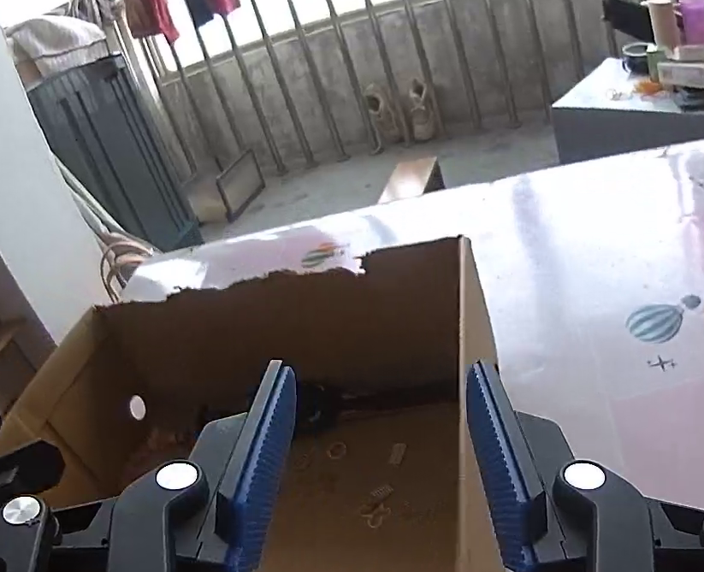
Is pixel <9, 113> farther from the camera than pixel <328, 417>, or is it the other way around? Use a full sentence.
Seen from the camera, of pixel <9, 113> and pixel <328, 417> the further one is pixel <9, 113>.
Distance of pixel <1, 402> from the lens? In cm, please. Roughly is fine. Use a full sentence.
Pixel <1, 402> lies at roughly 105 centimetres from the camera.
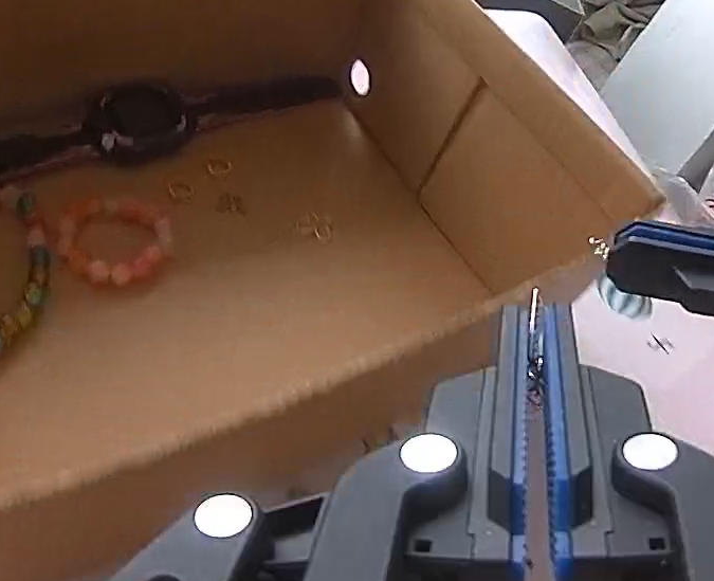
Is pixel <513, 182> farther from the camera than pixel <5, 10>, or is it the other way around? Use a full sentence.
Seen from the camera, of pixel <513, 182> and pixel <5, 10> the further one is pixel <513, 182>.
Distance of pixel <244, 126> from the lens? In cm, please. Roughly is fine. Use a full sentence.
Pixel <244, 126> lies at roughly 35 centimetres from the camera.
